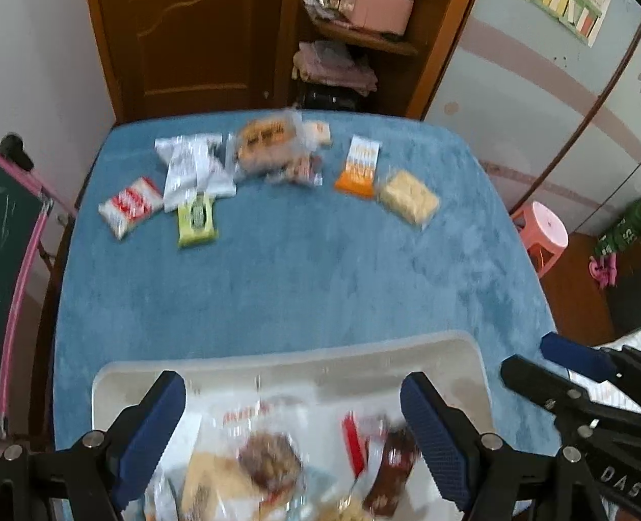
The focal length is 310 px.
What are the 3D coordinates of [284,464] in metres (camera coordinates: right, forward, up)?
(-0.025, 0.205, -0.157)

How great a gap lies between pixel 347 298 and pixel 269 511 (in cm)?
22.8

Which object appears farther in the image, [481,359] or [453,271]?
[453,271]

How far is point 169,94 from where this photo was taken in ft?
4.261

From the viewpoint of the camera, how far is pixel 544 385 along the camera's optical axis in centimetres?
11.4

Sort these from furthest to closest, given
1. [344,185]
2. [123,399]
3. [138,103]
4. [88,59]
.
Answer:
[138,103]
[88,59]
[344,185]
[123,399]

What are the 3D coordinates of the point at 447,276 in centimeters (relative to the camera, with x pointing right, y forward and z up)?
(16.4, 38.2, -1.8)

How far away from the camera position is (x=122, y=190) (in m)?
0.360

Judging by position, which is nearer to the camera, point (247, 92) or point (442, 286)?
point (442, 286)

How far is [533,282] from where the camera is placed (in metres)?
0.413

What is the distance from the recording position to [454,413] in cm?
8.3

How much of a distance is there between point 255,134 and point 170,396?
1.236 feet

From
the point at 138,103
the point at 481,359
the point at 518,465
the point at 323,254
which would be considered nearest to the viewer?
the point at 518,465

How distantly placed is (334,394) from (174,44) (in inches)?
60.49

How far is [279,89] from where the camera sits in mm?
1400

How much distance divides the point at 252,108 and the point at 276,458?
5.372 ft

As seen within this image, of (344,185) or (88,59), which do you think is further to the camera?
(88,59)

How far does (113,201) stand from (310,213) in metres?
0.258

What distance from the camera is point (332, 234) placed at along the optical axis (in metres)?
0.380

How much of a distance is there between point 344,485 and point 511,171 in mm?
1374

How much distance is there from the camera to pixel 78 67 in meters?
0.823

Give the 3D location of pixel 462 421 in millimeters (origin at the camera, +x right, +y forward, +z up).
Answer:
(45, 79, -47)

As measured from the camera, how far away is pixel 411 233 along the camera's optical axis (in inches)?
15.96
